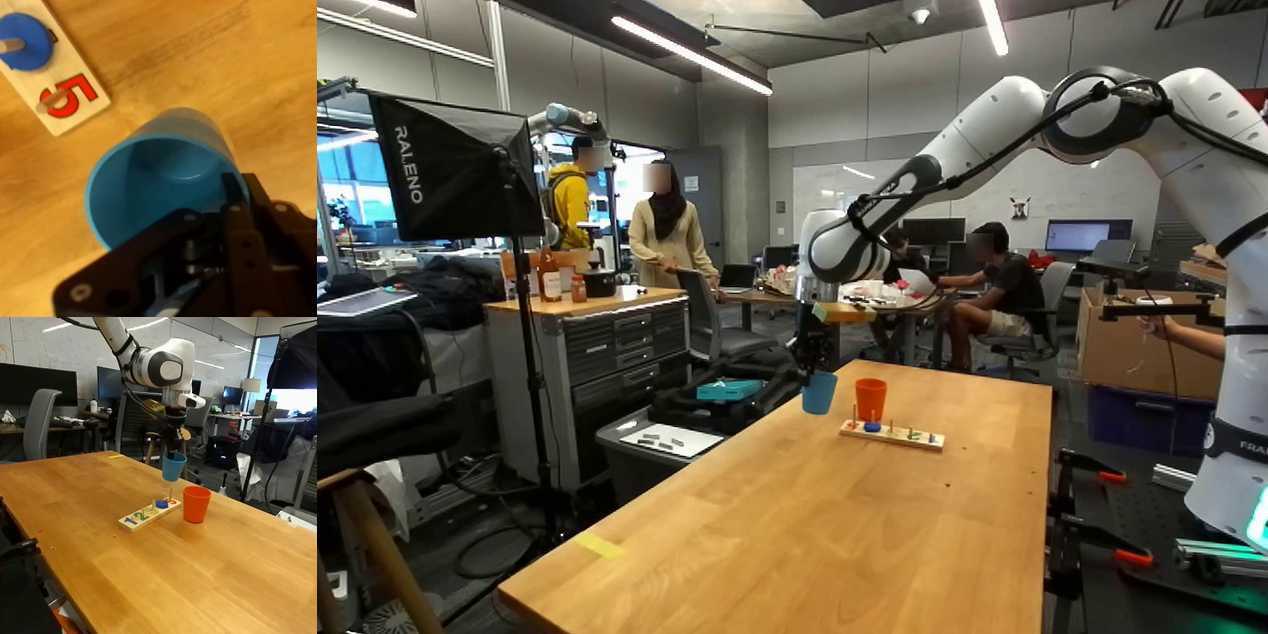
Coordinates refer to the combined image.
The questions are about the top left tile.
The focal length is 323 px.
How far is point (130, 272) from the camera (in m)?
0.091
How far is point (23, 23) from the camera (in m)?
0.216
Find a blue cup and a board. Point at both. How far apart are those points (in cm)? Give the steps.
Blue cup: at (162, 176), depth: about 22.3 cm
Board: at (39, 79), depth: about 24.0 cm
Difference across the image: about 11.7 cm
Depth difference = 24.0 - 22.3 = 1.7 cm
Straight-line distance = sqrt(difference across the image^2 + depth difference^2) = sqrt(11.7^2 + 1.7^2) = 11.8 cm
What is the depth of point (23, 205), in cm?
29.2
